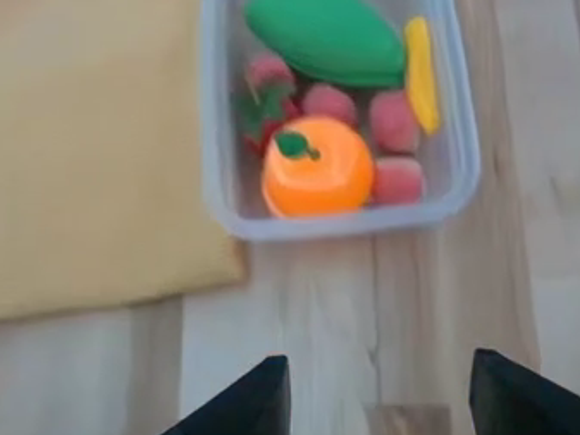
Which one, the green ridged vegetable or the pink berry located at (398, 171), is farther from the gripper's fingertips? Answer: green ridged vegetable
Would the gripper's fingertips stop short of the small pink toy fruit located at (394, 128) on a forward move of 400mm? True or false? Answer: false
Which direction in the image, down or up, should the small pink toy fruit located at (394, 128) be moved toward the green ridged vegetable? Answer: up
